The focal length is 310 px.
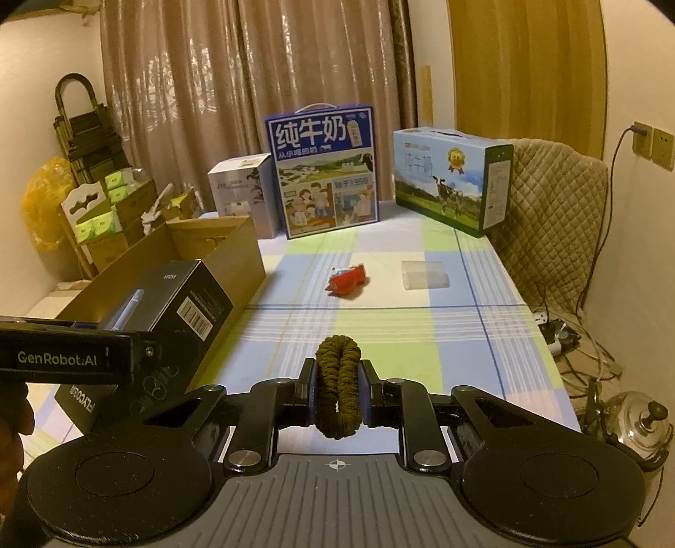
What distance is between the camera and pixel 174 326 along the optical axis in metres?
0.160

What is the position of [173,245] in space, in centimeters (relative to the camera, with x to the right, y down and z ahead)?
(-34.6, -9.7, 59.8)

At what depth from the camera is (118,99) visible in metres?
1.433

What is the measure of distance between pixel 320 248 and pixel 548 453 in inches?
25.20

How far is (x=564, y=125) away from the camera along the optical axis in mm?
629

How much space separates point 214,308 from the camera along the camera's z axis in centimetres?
18.8

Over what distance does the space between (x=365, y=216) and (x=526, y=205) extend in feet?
1.470

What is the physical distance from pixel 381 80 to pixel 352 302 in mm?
1306

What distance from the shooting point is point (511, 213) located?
741 millimetres

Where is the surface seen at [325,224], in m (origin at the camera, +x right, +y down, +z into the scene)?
(-0.027, -0.155, 0.718)

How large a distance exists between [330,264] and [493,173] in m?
0.391

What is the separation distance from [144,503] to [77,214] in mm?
1750

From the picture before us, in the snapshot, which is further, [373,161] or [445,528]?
[373,161]

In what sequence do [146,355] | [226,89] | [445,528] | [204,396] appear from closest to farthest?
[445,528] → [204,396] → [146,355] → [226,89]

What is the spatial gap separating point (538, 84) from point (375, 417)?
93.3 centimetres

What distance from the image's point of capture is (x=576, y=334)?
735mm

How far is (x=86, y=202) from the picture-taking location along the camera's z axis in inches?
48.57

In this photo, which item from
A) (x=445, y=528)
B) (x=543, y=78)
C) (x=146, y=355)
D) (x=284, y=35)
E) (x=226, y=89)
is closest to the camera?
(x=445, y=528)

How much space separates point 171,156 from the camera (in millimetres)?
1638

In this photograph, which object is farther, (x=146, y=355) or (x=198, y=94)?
(x=198, y=94)

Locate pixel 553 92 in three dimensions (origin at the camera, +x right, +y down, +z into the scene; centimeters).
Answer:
(59.2, -54.6, 58.2)

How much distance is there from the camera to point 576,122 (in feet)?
2.007

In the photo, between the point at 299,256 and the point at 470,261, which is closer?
the point at 470,261
